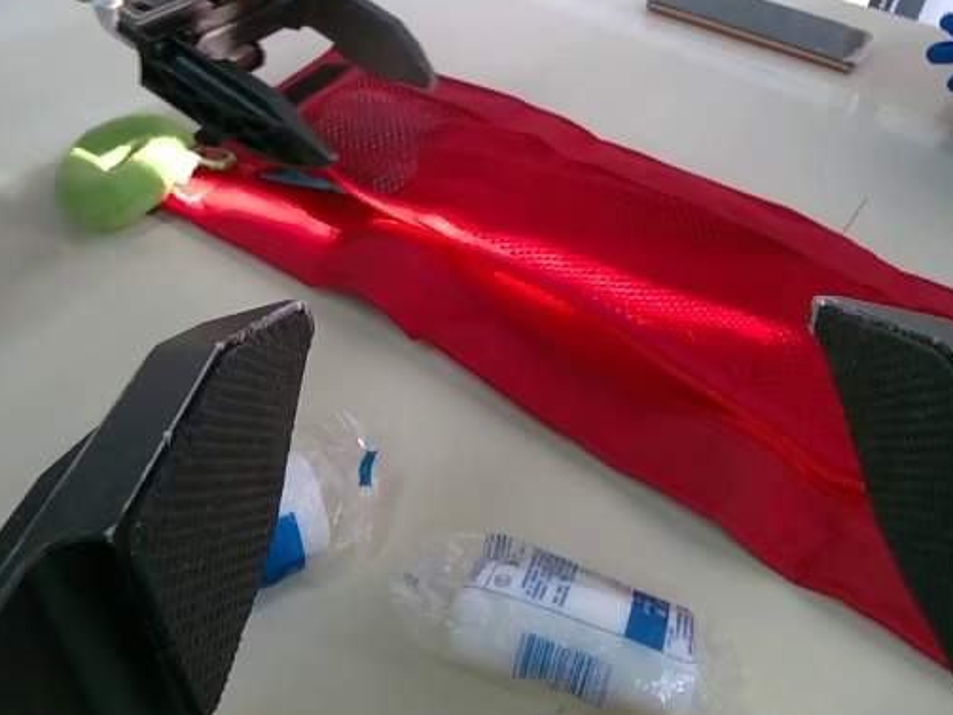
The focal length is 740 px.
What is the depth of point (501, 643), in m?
0.190
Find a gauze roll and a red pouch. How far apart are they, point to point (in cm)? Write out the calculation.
Gauze roll: at (493, 602), depth ≈ 19.3 cm
Red pouch: at (628, 294), depth ≈ 28.8 cm
Offset in the image plane ≈ 9.6 cm
Depth offset = 28.8 − 19.3 = 9.5 cm
Straight-line distance = √(offset in the image plane² + depth offset²) = √(9.6² + 9.5²) = 13.5 cm
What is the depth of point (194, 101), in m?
0.289
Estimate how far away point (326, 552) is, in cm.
21.3
